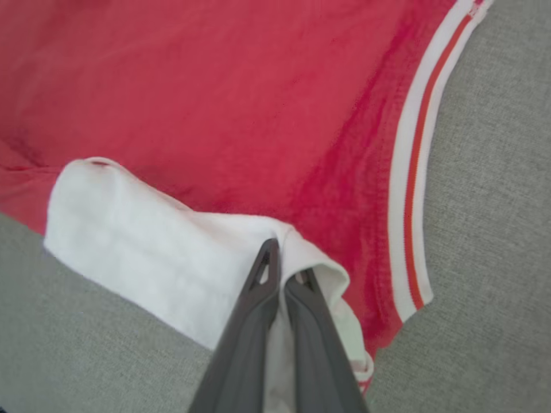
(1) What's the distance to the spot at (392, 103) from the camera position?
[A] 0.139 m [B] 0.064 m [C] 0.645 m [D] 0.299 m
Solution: A
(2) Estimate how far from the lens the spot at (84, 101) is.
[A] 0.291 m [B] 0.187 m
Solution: B
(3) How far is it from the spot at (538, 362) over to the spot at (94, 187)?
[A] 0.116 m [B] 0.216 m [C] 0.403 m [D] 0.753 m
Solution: B
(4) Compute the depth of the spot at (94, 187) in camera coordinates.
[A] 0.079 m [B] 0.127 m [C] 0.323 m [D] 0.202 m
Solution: B
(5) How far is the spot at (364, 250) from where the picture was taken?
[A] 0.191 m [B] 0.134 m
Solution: B
